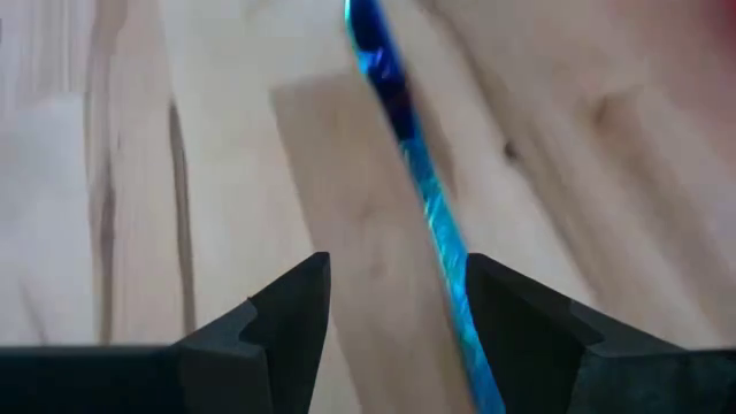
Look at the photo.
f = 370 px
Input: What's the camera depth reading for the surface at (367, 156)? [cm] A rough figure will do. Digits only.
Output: 16
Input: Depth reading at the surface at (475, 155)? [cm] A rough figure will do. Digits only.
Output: 16
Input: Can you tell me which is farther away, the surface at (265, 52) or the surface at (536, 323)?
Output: surface at (265, 52)
